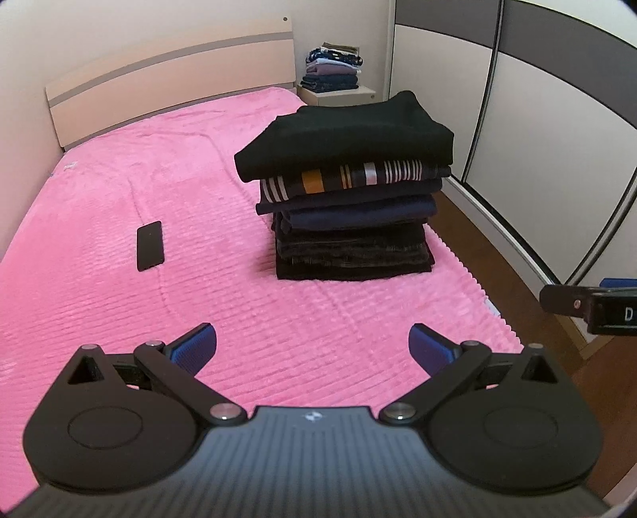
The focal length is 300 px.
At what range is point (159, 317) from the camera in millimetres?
573

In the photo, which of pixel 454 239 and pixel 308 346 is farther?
pixel 454 239

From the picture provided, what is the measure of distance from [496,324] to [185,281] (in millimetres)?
714

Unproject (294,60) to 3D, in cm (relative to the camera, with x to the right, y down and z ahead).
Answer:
(-15.8, -125.5, 149.9)

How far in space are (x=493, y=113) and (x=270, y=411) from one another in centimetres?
166.8

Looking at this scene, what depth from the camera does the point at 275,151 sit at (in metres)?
0.464

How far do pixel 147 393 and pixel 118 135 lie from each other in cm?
178.6

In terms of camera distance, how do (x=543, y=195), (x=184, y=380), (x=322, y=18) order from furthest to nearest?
1. (x=322, y=18)
2. (x=543, y=195)
3. (x=184, y=380)

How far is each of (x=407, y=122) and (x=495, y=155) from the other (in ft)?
3.693

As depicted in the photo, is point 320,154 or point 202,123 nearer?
point 320,154

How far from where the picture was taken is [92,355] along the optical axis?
0.076m

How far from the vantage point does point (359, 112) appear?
563 mm

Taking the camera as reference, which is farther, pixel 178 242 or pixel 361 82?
pixel 361 82

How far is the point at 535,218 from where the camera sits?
1.172 meters

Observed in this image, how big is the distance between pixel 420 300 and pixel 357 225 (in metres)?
0.219

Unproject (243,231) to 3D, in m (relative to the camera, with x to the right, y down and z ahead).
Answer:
(-0.198, -0.090, 0.751)

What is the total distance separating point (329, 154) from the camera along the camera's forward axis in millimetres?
468

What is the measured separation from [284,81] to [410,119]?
1.405m

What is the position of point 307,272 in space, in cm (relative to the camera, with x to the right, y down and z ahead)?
(-2.8, 1.4, 65.4)

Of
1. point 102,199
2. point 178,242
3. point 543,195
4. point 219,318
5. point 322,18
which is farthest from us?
point 322,18

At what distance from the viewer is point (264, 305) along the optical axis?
1.985 ft

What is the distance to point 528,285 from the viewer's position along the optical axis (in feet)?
4.111

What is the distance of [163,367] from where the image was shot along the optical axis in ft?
0.258
